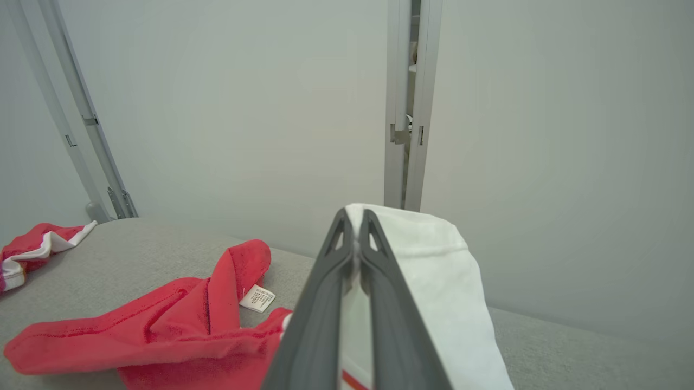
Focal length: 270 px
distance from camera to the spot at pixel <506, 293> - 54.1 centimetres.
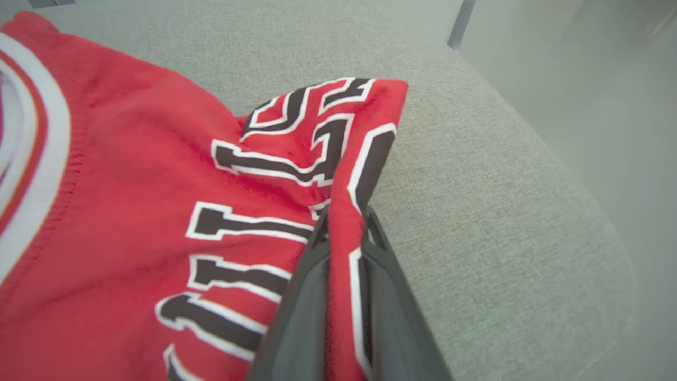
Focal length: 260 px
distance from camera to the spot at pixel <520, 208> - 14.9 centimetres.
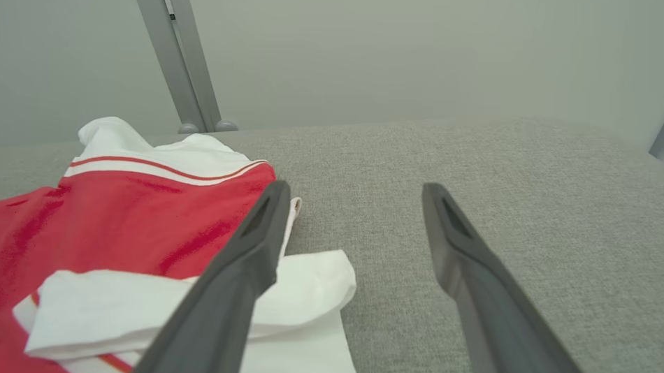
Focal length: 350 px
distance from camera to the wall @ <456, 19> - 55.0 centimetres.
